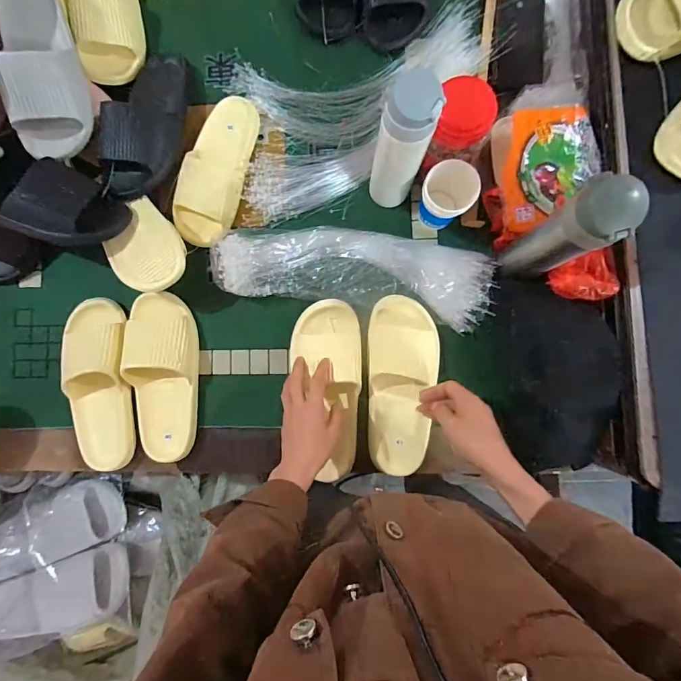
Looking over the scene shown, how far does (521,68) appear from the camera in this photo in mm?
659

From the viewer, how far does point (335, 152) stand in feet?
2.145

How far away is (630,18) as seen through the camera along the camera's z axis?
553 millimetres

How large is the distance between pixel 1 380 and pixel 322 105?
2.340 feet

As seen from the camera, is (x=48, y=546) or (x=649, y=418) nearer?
(x=649, y=418)

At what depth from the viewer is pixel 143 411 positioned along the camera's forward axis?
0.586 metres

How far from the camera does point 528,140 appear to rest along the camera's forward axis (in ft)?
1.777

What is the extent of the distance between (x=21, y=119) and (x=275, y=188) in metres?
0.373

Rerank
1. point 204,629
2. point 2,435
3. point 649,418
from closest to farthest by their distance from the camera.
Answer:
1. point 204,629
2. point 649,418
3. point 2,435

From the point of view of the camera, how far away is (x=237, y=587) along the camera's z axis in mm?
320

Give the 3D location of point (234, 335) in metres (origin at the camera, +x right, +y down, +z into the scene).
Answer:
(-0.174, -0.010, 0.622)

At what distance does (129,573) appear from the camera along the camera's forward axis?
65.3cm

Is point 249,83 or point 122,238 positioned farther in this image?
point 249,83

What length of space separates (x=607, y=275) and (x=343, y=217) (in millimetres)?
377

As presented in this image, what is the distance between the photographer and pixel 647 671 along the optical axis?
0.997 feet

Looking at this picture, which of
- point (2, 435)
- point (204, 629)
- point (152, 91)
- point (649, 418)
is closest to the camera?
point (204, 629)

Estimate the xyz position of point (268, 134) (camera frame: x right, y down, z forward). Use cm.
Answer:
(-12.5, -35.1, 65.2)

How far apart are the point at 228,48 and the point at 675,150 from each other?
0.683 metres

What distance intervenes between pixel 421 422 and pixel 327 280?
0.261 meters

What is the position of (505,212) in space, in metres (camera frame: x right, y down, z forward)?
(0.235, -0.186, 0.591)

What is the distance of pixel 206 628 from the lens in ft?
0.938

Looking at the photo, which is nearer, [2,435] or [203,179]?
[203,179]

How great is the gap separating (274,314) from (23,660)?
2.552 feet
